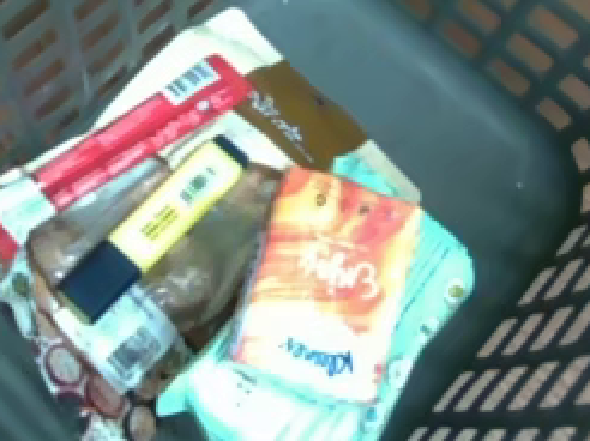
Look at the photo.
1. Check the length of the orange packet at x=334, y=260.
around 0.076 m
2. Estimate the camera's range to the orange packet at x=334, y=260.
around 0.281 m
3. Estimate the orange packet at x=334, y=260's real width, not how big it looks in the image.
around 0.052 m
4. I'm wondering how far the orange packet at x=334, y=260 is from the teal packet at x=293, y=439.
around 0.066 m
